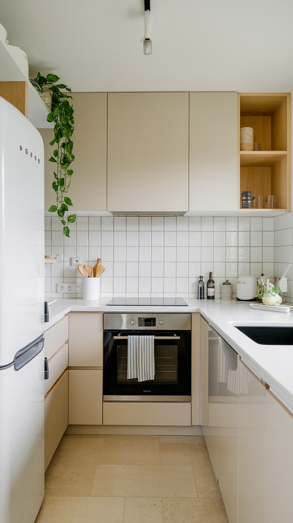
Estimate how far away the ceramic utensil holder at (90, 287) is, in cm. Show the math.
Opposite edges: (91, 277), (91, 300)
Actual size ≈ 16.3 cm
Size in the image = 300 - 277 = 23 px
Focal length ≈ 350 px
Depth = focal length * actual size / size in the image = 350 * 16.3 / 23 = 248.0 cm
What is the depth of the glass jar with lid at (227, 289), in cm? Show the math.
Opposite edges: (227, 279), (226, 300)
Actual size ≈ 15.8 cm
Size in the image = sqrt((227 - 226)^2 + (300 - 279)^2) = 21 px
Depth = focal length * actual size / size in the image = 350 * 15.8 / 21 = 263.3 cm
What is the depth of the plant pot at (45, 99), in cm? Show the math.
Opposite edges: (39, 92), (50, 111)
Actual size ≈ 13.9 cm
Size in the image = sqrt((50 - 39)^2 + (111 - 92)^2) = 22 px
Depth = focal length * actual size / size in the image = 350 * 13.9 / 22 = 221.1 cm
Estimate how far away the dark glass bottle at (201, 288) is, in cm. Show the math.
Opposite edges: (201, 275), (200, 299)
Actual size ≈ 18.8 cm
Size in the image = sqrt((201 - 200)^2 + (299 - 275)^2) = 24 px
Depth = focal length * actual size / size in the image = 350 * 18.8 / 24 = 274.2 cm
